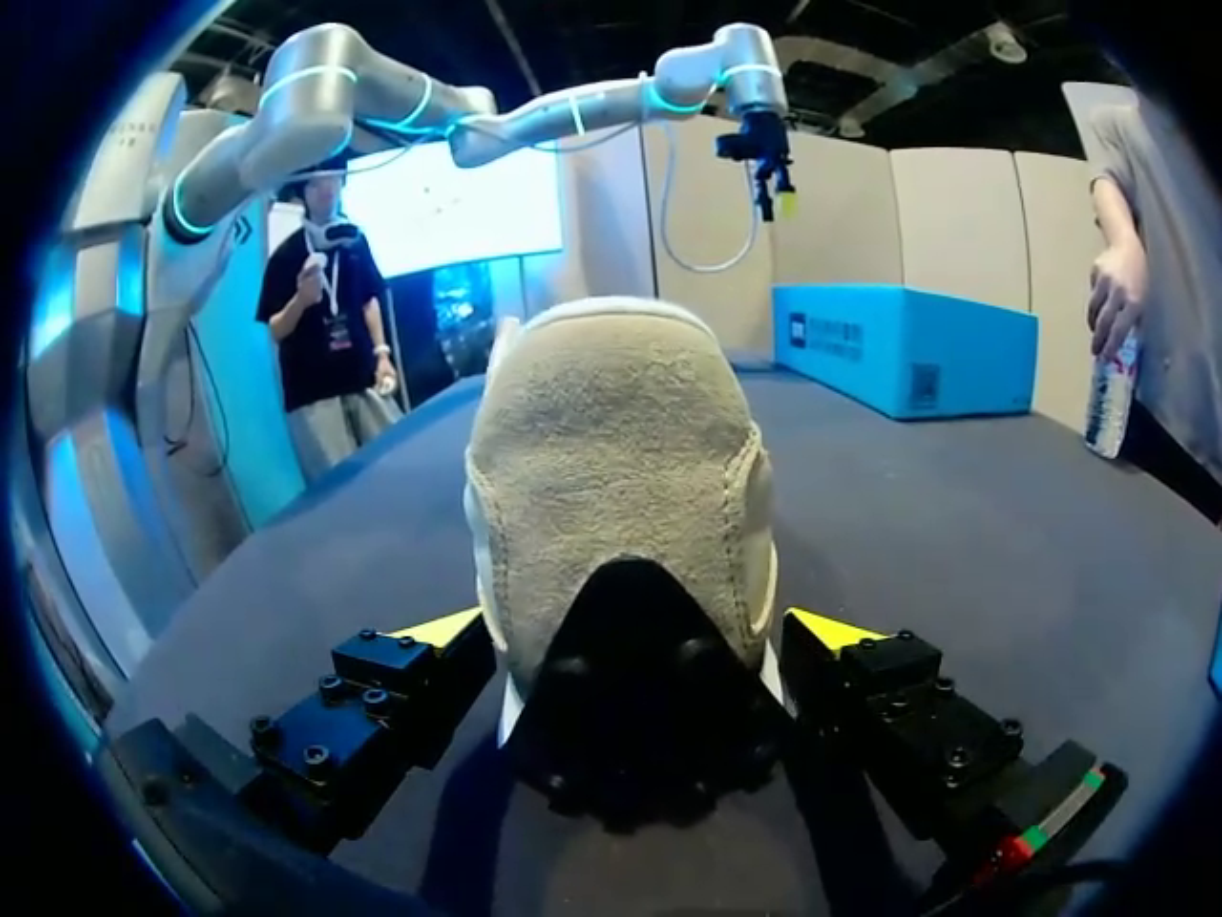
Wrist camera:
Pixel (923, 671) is 56 millimetres above the table.
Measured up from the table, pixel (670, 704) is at 58 millimetres.
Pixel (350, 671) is 62 millimetres above the table.
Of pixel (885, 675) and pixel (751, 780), pixel (751, 780) is lower.
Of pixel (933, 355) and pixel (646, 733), pixel (933, 355) is higher.
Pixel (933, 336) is 93 millimetres above the table.
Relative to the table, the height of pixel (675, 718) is 53 millimetres.
